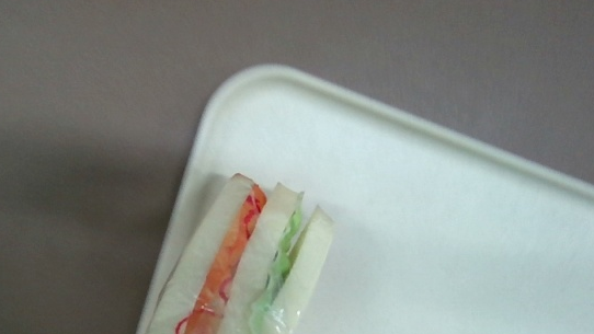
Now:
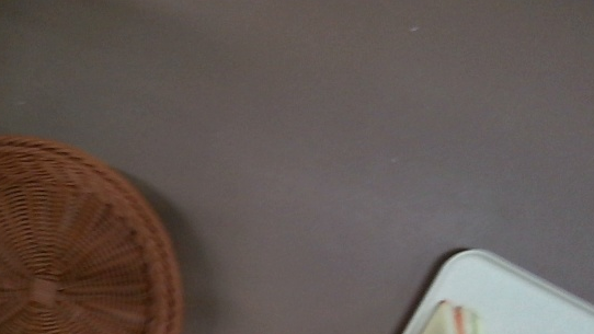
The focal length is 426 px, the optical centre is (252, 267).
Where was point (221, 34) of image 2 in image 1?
out of view
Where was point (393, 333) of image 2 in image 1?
[152, 273]
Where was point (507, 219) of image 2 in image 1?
[325, 13]
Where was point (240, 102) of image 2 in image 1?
out of view
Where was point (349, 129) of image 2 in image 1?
out of view
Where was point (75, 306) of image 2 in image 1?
out of view
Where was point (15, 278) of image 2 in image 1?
out of view
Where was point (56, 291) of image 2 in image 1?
out of view
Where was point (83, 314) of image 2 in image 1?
out of view
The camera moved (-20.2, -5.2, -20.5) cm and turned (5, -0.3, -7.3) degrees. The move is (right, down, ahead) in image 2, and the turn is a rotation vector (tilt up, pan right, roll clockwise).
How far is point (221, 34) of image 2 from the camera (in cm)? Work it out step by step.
Match in image 1: out of view, so can't triangulate
Depth by eye ≈ 40.2 cm
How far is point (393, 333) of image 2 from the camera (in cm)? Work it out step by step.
Match in image 1: (152, 273)
Lens distortion: small
Corrected for the turn = (152, 273) rotated by (-5, 0.3, 7.3) degrees = (152, 298)
Shift in x = 152 − 393 = -241 px
Pixels from centre = 152 − 252 = -100 px
Depth = (focal length × move right − pixels from centre × move ahead) / shift = (426 × (-20.2) − (-100) × (-20.5)) / (-241) = (-8605.2 − 2050) / (-241) = -10655.2 / (-241) = 44.2 cm
